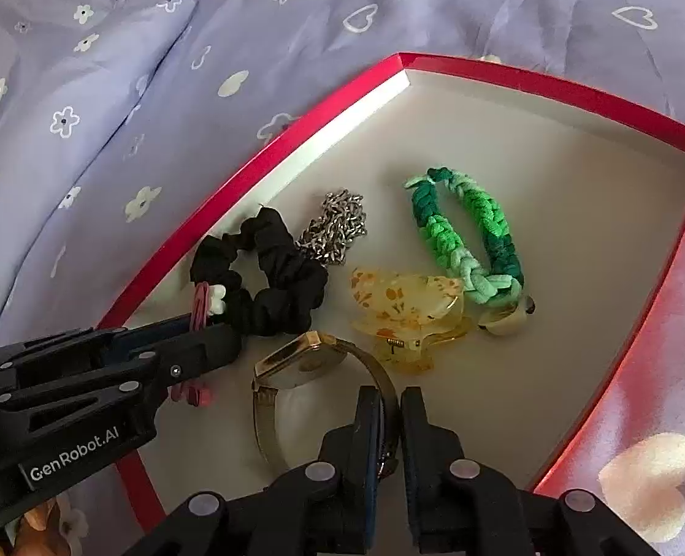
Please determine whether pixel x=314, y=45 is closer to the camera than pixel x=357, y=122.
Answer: nope
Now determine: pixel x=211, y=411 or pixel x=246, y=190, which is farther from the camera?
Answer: Pixel x=246, y=190 is more distant.
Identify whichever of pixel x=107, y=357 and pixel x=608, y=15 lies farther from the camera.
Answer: Pixel x=608, y=15 is further away.
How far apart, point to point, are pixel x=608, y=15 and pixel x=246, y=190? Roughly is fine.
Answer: Estimated: 29 centimeters.
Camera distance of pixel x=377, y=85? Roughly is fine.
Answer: 24 centimeters, roughly.
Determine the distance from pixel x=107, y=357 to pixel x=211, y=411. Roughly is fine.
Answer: Around 5 centimeters, point to point.
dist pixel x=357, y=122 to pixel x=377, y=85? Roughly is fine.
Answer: Estimated: 3 centimeters.
